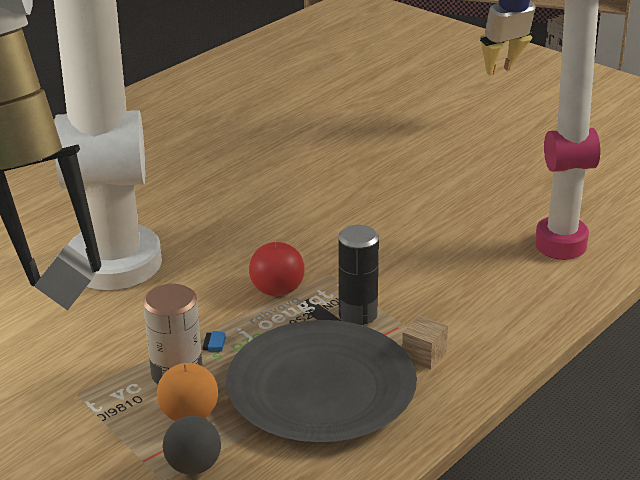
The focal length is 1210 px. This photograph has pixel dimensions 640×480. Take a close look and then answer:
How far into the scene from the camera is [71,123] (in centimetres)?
162.1

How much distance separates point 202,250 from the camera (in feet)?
5.898

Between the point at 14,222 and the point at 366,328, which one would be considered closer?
the point at 14,222

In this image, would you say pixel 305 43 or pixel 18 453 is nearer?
pixel 18 453

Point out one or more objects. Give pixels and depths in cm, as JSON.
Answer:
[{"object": "can", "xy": [171, 328], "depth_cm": 147.4}, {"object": "plug", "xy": [214, 341], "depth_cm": 159.7}]

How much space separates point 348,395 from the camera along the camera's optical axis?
151.1 cm

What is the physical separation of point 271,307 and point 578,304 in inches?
16.66

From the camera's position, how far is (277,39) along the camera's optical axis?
96.08 inches

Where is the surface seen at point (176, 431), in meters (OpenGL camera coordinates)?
(-0.162, -0.216, -1.373)

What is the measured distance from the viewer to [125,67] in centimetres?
440.8

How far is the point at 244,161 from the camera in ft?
6.634

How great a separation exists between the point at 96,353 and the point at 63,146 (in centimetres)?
27.7

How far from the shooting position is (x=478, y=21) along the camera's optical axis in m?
4.724

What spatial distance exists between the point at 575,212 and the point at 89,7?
0.734 m

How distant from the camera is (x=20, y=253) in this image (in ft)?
4.006

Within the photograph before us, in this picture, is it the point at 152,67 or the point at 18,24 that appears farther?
the point at 152,67

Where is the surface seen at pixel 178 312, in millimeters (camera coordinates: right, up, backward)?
(-171, -88, -1467)

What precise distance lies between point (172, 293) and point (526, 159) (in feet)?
2.512
